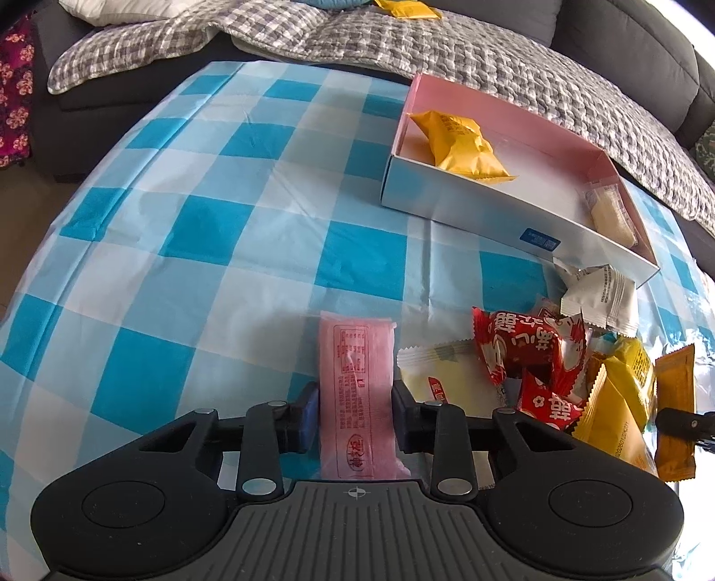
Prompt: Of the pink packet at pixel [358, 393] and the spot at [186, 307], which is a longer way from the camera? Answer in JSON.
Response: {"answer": "spot at [186, 307]"}

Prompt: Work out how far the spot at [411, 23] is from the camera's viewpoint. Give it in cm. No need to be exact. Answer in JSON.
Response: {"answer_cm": 39}

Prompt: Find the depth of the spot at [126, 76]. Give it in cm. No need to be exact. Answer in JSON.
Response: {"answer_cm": 37}

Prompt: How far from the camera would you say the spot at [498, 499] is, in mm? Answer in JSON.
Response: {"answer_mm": 54}

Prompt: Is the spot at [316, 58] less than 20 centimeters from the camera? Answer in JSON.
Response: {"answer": false}

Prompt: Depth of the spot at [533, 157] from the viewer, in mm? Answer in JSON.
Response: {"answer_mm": 318}

